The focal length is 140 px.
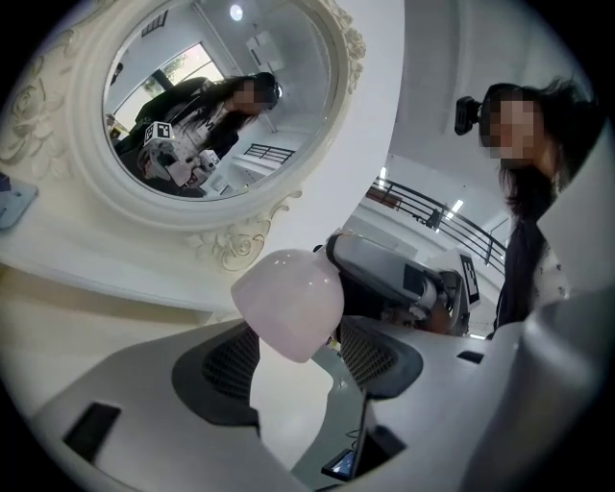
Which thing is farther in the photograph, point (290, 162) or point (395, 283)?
point (290, 162)

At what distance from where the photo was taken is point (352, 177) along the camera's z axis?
657mm

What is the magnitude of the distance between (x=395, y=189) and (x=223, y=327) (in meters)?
4.028

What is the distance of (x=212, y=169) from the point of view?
0.249 meters

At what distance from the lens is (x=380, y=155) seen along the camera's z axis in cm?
83.4

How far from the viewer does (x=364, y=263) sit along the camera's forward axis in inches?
4.35

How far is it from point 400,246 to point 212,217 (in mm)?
3269

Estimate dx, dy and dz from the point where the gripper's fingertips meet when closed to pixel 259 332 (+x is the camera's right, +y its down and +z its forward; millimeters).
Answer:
(-41, 10, -16)

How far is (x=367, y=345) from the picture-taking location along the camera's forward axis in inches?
2.40

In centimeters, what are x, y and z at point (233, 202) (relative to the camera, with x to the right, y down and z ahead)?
(-15.6, -9.3, 28.6)

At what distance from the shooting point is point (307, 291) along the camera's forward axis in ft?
0.327

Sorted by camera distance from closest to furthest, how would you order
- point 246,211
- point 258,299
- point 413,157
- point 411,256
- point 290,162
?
point 258,299, point 246,211, point 290,162, point 411,256, point 413,157

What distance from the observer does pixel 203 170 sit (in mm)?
235

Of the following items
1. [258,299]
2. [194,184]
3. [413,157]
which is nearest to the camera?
[258,299]

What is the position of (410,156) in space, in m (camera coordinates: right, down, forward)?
(3.326, -2.836, 3.568)

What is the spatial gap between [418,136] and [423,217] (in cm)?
263.6

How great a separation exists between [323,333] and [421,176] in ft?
18.774

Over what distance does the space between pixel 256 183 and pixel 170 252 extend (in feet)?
0.817

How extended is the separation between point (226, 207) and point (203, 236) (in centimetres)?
8.2

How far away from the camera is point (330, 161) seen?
0.447 m

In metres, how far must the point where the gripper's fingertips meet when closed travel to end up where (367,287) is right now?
0.049

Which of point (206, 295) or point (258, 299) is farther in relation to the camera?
point (206, 295)

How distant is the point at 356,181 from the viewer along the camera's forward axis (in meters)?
0.741

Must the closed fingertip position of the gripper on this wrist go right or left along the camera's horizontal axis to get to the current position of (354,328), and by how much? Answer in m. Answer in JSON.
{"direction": "right", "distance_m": 0.019}

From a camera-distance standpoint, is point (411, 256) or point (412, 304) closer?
point (412, 304)

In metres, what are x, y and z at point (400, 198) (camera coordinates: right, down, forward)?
(2.200, -1.099, 2.944)

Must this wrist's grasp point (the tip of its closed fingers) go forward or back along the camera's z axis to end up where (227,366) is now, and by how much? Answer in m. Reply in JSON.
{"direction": "back", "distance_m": 0.057}
